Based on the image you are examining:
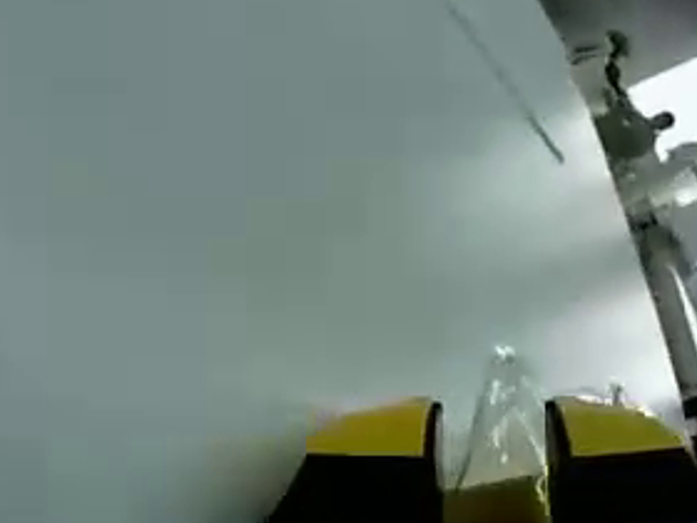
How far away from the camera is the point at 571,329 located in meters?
0.32

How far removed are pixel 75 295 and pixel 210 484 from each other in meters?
0.04

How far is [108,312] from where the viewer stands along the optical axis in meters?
0.09

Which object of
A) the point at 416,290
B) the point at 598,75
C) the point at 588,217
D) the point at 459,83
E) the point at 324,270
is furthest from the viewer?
the point at 598,75

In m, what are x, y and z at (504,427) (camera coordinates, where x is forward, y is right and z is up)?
(0.194, 0.057, -0.066)

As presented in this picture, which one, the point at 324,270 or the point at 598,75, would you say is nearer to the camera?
the point at 324,270

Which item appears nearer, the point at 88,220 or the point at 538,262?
the point at 88,220

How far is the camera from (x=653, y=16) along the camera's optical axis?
4883 mm

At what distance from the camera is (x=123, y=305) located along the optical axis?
0.296 ft

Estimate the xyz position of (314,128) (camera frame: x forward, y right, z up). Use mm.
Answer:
(158, -11, 40)

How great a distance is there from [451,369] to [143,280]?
11.5 centimetres

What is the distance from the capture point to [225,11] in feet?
0.44

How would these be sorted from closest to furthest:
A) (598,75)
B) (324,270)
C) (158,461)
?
(158,461) → (324,270) → (598,75)

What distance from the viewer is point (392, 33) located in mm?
231

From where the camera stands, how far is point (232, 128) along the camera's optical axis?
0.13 meters

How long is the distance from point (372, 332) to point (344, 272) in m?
0.02

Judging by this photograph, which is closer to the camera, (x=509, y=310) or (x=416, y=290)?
(x=416, y=290)

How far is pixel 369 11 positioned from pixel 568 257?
0.820 ft

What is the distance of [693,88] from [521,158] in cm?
559.7

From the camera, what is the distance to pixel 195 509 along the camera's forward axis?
86 millimetres

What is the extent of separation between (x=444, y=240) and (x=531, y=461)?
0.10 metres

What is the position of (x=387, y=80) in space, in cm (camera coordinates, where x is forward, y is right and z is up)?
(21.0, 1.5, 7.4)

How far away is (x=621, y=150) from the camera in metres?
3.94
